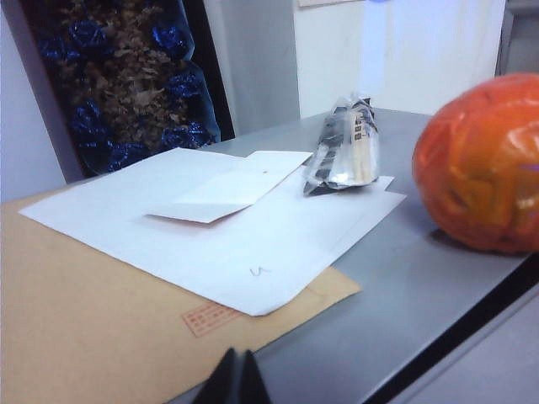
Operator: Would the gripper still be short of the brown envelope after advancing 10 centimetres in the direction it points? Return JSON.
Robot: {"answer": false}
Operator: The gripper needs to line up with the brown envelope; what side-to-side move does that take (cm)? Return JSON. Positive means right.
Robot: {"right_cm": -6.0}
